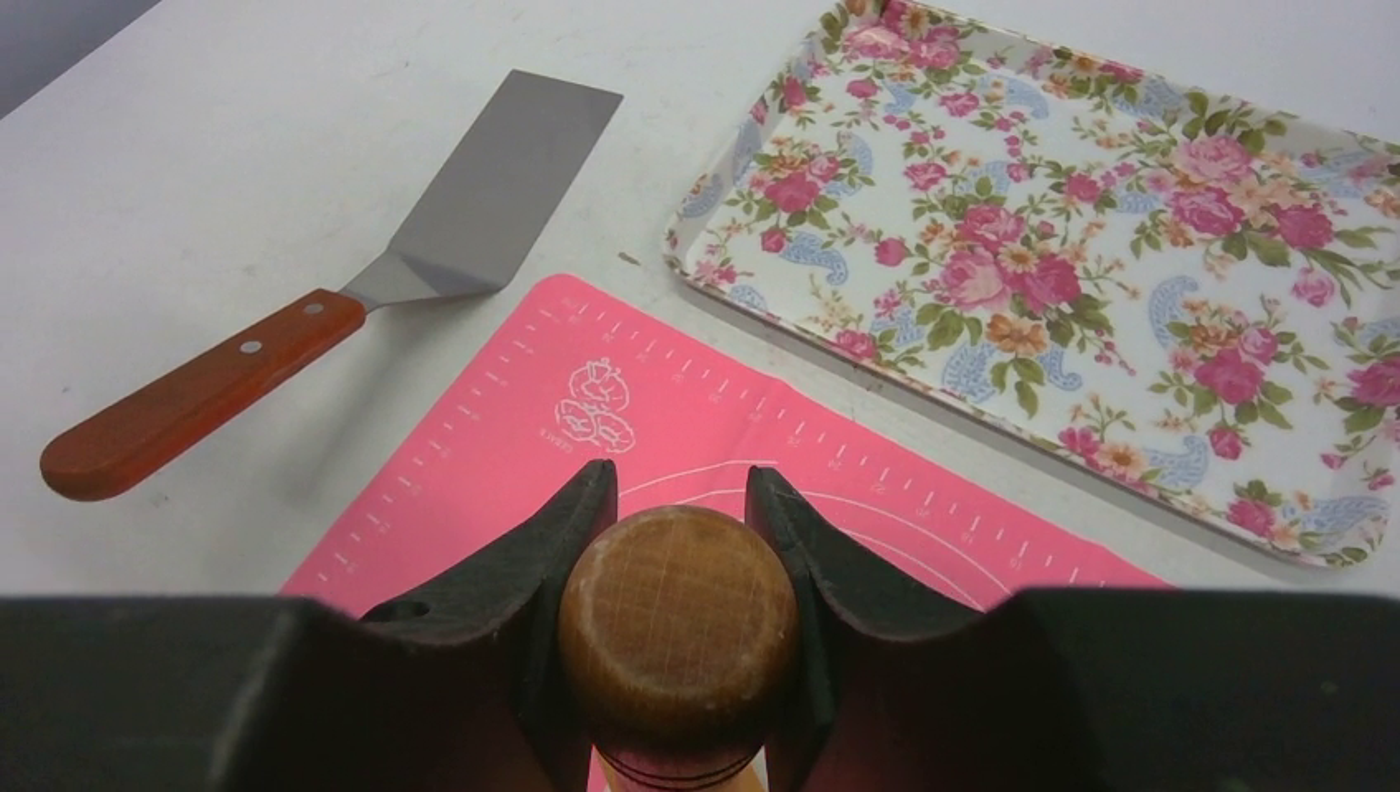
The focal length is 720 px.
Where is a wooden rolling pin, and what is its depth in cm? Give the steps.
Location: (677, 611)
Edge pixels: (560, 649), (796, 649)
Apparent span = 796 - 560 = 236 px
Actual span ~ 2.7 cm
Depth = focal length * actual span / apparent span = 720 * 2.7 / 236 = 8.2 cm
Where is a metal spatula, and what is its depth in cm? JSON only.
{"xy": [469, 231], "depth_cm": 35.8}
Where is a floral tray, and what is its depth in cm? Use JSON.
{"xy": [1077, 240], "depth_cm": 32.3}
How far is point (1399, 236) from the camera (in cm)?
31.2
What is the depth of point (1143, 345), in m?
0.30
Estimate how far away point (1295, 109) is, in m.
0.35
